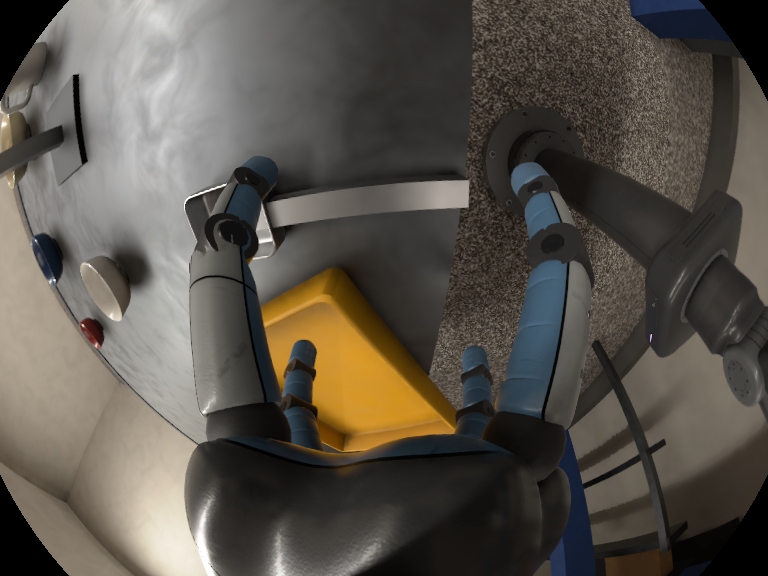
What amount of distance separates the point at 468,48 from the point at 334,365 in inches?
12.22

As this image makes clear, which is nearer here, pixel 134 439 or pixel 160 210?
pixel 160 210

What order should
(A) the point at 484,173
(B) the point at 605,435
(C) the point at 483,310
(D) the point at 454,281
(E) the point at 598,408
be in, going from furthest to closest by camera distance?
1. (E) the point at 598,408
2. (B) the point at 605,435
3. (C) the point at 483,310
4. (D) the point at 454,281
5. (A) the point at 484,173

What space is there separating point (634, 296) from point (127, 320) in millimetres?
2426

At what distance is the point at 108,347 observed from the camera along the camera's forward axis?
0.376 meters

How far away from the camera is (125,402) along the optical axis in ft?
9.529

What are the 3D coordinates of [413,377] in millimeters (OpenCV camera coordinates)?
(29, 89, 243)

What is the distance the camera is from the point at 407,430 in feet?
1.199

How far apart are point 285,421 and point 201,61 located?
0.228 m

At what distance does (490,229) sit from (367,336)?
3.388 ft

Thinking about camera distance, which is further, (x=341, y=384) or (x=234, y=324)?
(x=341, y=384)

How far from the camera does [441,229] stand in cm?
18.0

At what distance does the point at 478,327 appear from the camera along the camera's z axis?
1.424m

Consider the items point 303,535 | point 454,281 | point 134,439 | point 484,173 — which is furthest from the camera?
point 134,439

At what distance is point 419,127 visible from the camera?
0.138 metres

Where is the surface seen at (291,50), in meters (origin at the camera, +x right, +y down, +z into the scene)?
(-0.058, -0.150, 0.105)

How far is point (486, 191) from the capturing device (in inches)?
37.59

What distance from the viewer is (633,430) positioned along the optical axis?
35.05 inches

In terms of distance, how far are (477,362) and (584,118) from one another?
122.3cm

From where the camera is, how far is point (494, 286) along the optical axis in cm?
124.2

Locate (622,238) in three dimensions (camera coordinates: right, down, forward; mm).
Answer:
(524, -109, 385)

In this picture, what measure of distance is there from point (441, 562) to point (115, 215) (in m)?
0.369
